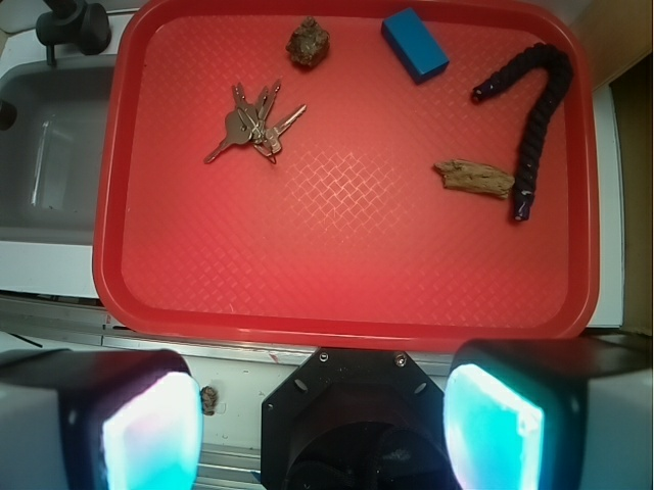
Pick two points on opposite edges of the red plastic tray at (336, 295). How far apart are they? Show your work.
True span ~ 41.7 cm
Edge pixels: (101, 176), (596, 176)
Span in the image = 596 - 101 = 495 px
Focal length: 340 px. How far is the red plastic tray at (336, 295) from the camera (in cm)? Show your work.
Depth = focal length * true span / span in the image = 340 * 41.7 / 495 = 28.6 cm
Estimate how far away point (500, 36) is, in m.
0.287
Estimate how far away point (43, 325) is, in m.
0.287
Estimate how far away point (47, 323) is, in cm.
28.7
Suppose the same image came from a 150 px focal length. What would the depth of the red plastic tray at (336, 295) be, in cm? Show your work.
Depth = focal length * true span / span in the image = 150 * 41.7 / 495 = 12.6 cm
